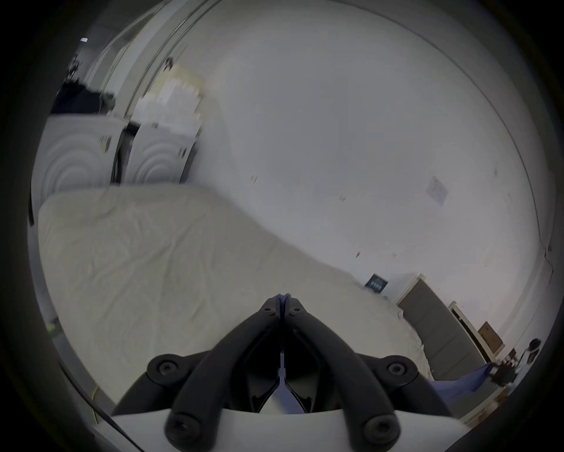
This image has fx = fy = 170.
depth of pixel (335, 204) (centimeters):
113.5
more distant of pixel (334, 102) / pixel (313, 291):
pixel (334, 102)
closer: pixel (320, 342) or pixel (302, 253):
pixel (320, 342)
